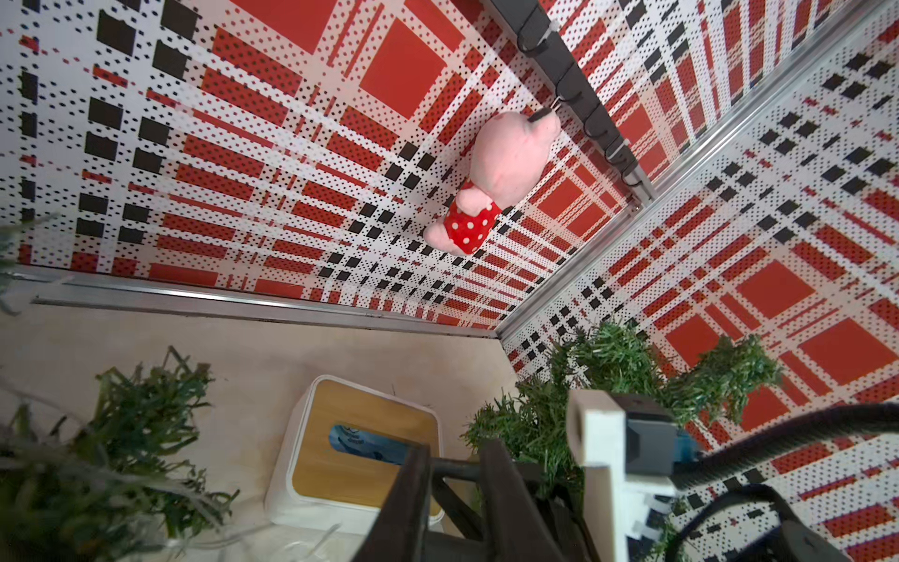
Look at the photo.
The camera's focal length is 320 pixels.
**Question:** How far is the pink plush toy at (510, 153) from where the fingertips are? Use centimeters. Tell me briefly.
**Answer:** Roughly 30.9 cm.

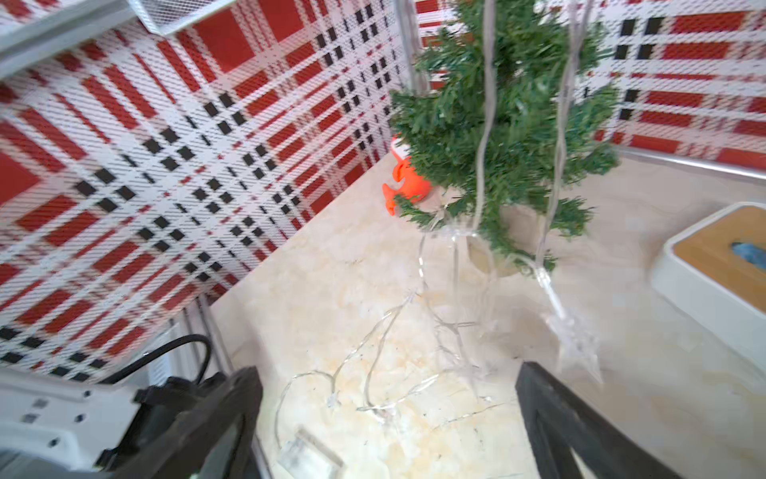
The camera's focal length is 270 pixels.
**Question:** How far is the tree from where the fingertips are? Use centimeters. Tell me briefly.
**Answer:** Roughly 22.7 cm.

